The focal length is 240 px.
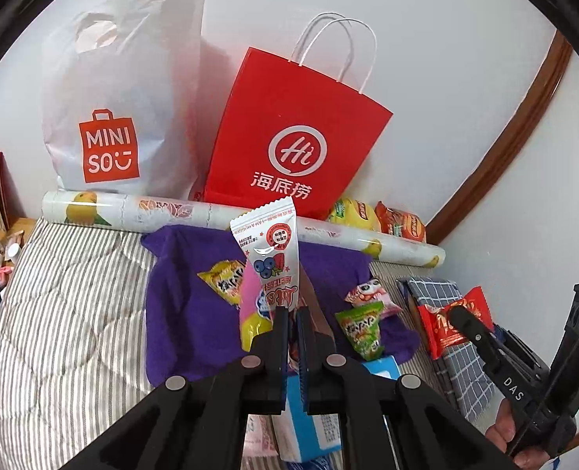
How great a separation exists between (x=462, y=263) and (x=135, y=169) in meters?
0.841

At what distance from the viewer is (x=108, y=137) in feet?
0.727

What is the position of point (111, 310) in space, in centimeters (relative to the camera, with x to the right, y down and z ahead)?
(-20.8, 8.4, 21.5)

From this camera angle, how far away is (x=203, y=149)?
393 mm

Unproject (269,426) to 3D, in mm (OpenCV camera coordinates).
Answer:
(-21, 203, 198)

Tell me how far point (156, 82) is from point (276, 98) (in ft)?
0.487

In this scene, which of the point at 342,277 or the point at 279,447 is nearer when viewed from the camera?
the point at 279,447

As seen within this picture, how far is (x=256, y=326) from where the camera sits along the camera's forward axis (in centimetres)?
23.0

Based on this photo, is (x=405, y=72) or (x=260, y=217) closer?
(x=260, y=217)

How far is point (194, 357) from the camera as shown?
0.221 meters

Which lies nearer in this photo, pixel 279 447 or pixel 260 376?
pixel 260 376

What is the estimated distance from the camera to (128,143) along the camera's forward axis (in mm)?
237

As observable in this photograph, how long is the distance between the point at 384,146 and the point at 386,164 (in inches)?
1.93

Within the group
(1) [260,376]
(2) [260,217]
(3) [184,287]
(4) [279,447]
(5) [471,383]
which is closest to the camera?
(1) [260,376]

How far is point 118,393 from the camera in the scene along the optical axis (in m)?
0.157

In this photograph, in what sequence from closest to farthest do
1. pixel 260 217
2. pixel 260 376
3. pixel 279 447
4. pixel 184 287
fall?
1. pixel 260 376
2. pixel 260 217
3. pixel 279 447
4. pixel 184 287

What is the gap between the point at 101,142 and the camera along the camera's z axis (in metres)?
0.223

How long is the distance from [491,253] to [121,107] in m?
0.867

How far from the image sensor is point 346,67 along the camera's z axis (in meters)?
0.338

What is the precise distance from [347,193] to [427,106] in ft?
0.945

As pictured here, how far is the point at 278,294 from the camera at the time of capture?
11.7 cm

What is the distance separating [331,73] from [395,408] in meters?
0.443

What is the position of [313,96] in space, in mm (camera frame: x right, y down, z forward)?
(31, -181, 276)
